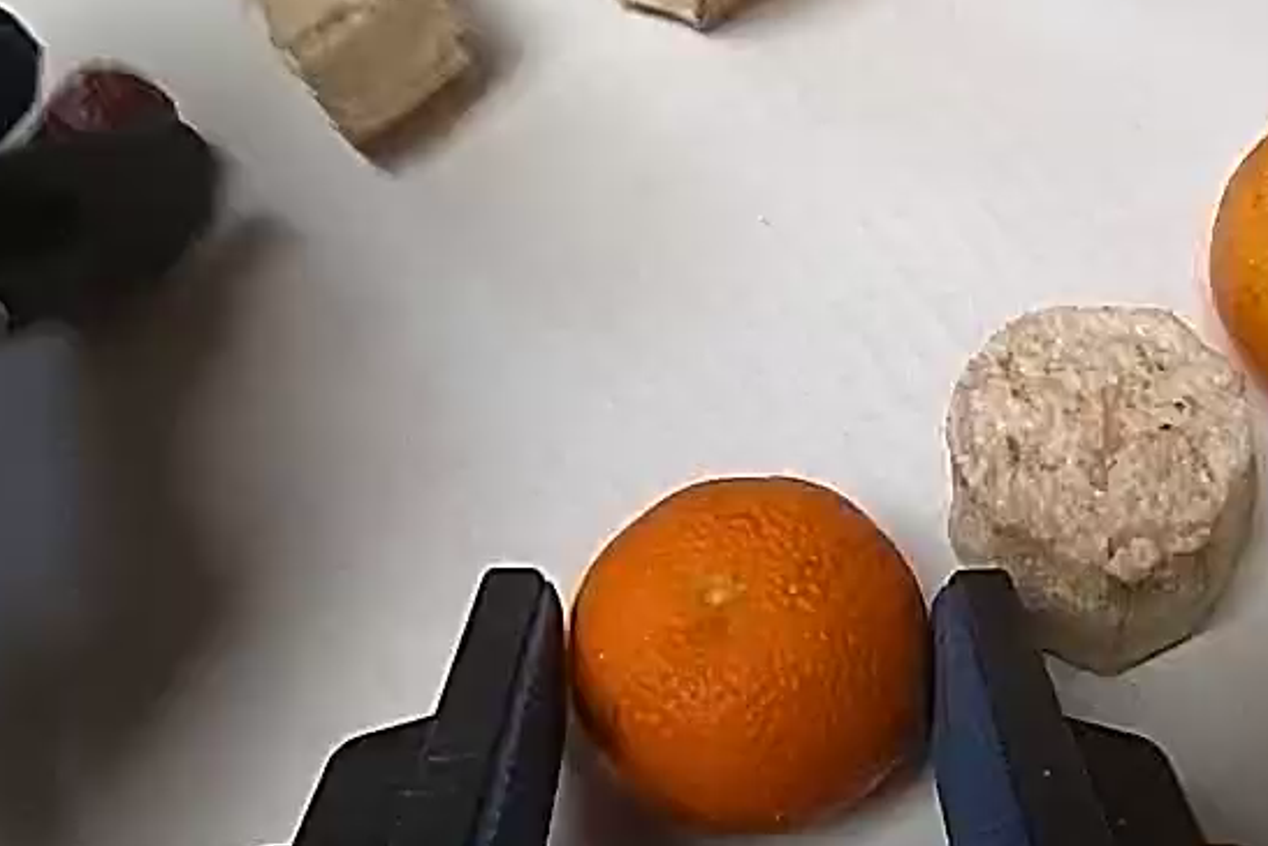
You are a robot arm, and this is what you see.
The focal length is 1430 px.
If the round beige chunk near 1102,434 must leave the photo by the nearest side, which way does it travel, right or left?
A) left
B) right
Answer:
B
If the round beige chunk slid steadily leftward across the picture while the orange near 740,633 stayed put, would their side-to-side gap shrink at first?
A) no
B) yes
Answer:
B
If each object's y is its pixel distance from the top edge of the image, which is nearer zero, the round beige chunk or the orange near 740,633?
A) the round beige chunk
B) the orange
Answer:
A
Does a band rising from the image's bottom edge touch the orange near 740,633 before it touches the round beige chunk?
A) no
B) yes
Answer:
B
